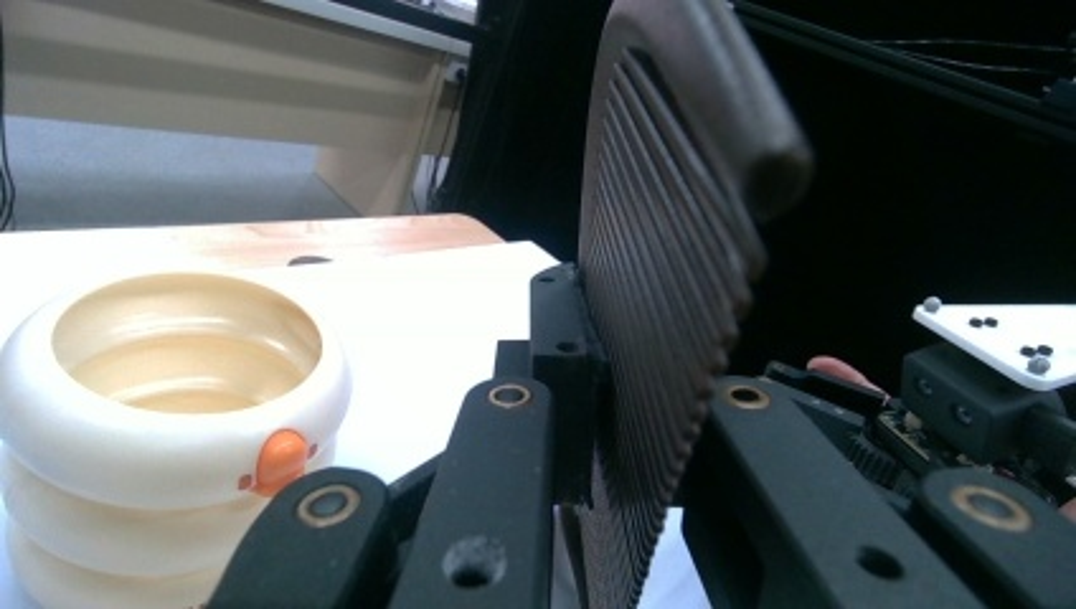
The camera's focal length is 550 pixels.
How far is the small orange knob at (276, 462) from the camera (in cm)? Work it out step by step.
Physical size ≈ 1.3 cm
Edge pixels: (261, 459), (303, 468)
Size in pixels = √((303 - 261)² + (468 - 459)²) = 43 px
Distance = focal length × physical size / size in pixels = 550 × 1.3 / 43 = 16.6 cm
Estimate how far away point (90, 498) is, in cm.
15.7
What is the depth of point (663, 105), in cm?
6.4
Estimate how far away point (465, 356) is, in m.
0.403
